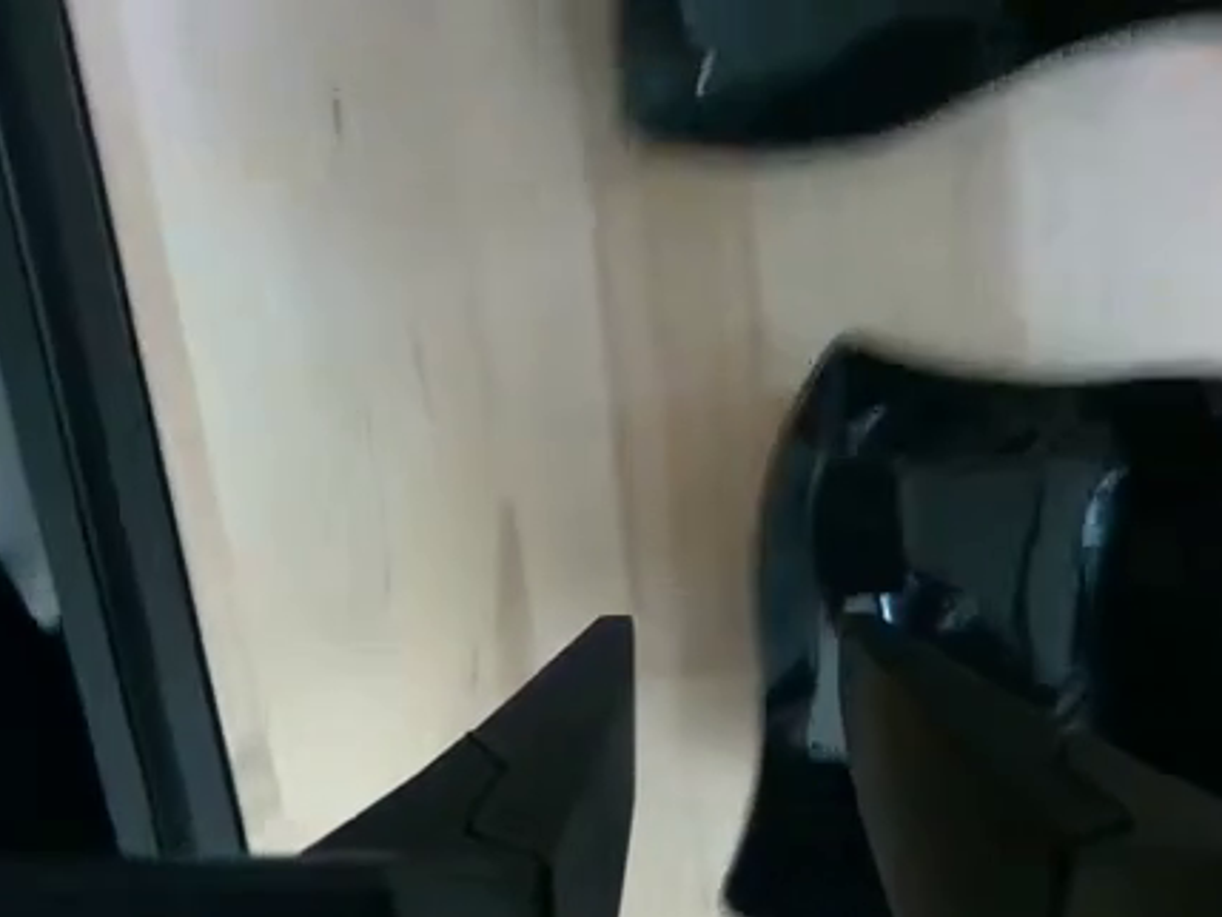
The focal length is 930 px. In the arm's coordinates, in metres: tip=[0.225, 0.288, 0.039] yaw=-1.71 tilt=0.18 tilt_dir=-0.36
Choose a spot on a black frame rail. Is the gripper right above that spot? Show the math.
Black frame rail: at (81, 428)
Spot straight below the gripper: (725, 579)
Error right in the image ≈ -0.099 m
Error up in the image ≈ 0.026 m
Image right, in the arm's axes = (cos(yaw), sin(yaw)) = (cos(-1.71), sin(-1.71)) = (-0.139, -0.990)
Image up, in the arm's axes = (-sin(yaw), cos(yaw)) = (0.990, -0.139)
Move = error right × image right + error up × image up = -0.099 × (-0.139, -0.990) + 0.026 × (0.990, -0.139) = (0.040, 0.094) m
New position = tip + move = (0.225, 0.288) + (0.040, 0.094) = (0.265, 0.382) m
Length of the move = √(0.040² + 0.094²) = 0.102 m
Lined up (within 0.02 m)? 0.102 ≥ 0.02, so no
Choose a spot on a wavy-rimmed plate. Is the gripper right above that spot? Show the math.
Wavy-rimmed plate: at (1103, 573)
Spot straight below the gripper: (725, 579)
Error right in the image ≈ 0.058 m
Error up in the image ≈ 0.003 m
Image right, in the arm's axes = (cos(yaw), sin(yaw)) = (cos(-1.71), sin(-1.71)) = (-0.139, -0.990)
Image up, in the arm's axes = (-sin(yaw), cos(yaw)) = (0.990, -0.139)
Move = error right × image right + error up × image up = 0.058 × (-0.139, -0.990) + 0.003 × (0.990, -0.139) = (-0.005, -0.058) m
New position = tip + move = (0.225, 0.288) + (-0.005, -0.058) = (0.220, 0.230) m
Length of the move = √((-0.005)² + (-0.058)²) = 0.058 m
Lined up (within 0.02 m)? 0.058 ≥ 0.02, so no
